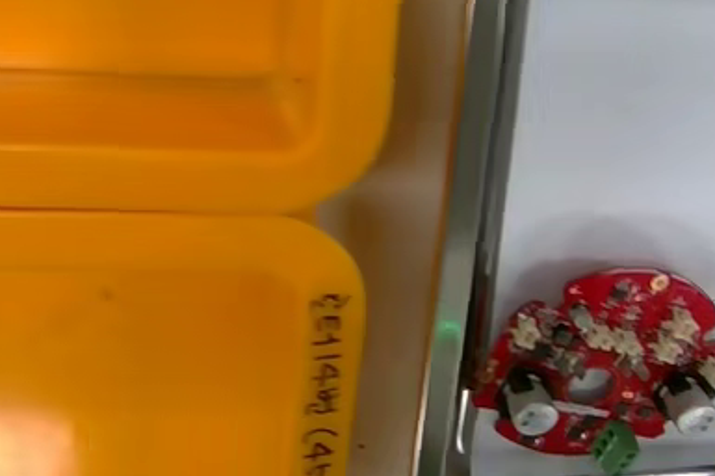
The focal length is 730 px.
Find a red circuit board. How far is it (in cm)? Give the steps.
Location: (604, 344)
Endpoints: (473, 390), (707, 336)
Size in pixels = √((707 − 473)² + (390 − 336)²) = 240 px
Actual size ≈ 8.8 cm
Depth = focal length × actual size ÷ size in pixels = 730 × 8.8 ÷ 240 = 26.8 cm
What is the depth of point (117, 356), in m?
0.252
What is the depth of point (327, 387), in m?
0.190
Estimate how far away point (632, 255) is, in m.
0.266
